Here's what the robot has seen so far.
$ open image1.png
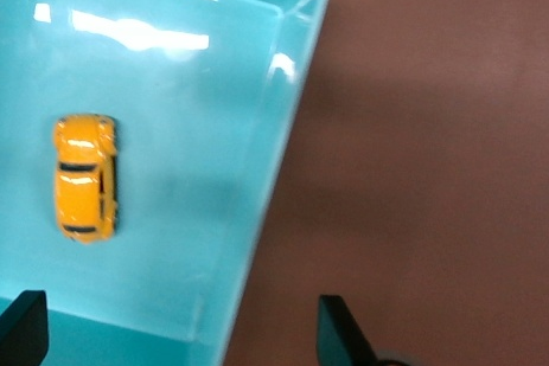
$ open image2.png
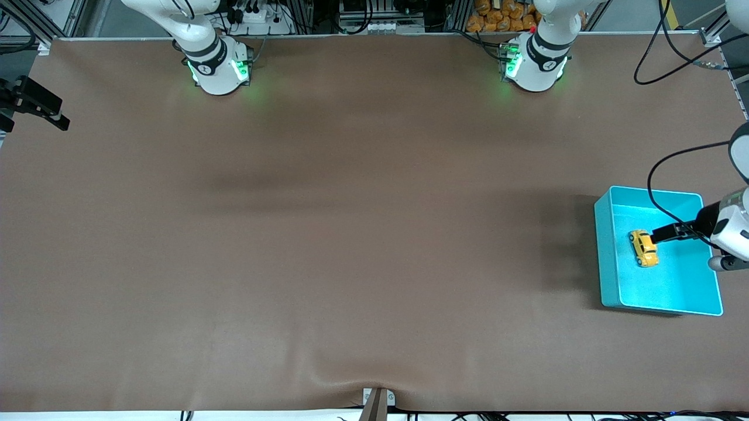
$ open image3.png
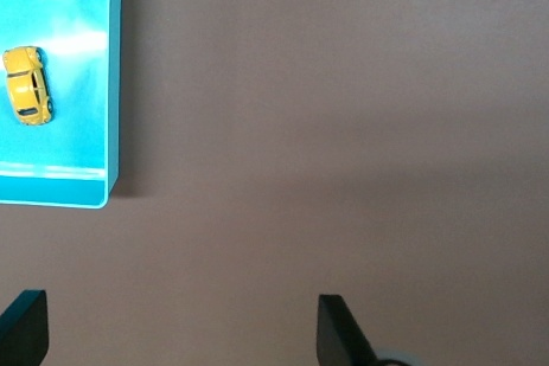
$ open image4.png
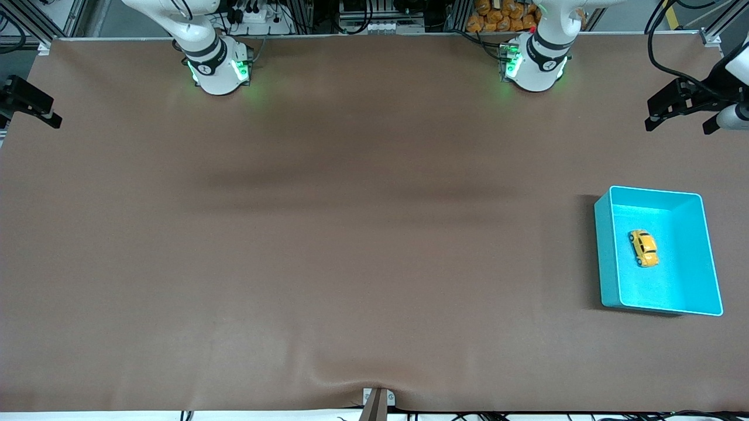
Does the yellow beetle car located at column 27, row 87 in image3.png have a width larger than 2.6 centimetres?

yes

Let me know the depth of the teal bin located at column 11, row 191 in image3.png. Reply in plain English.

In camera coordinates, the teal bin located at column 11, row 191 in image3.png has a depth of 59 centimetres.

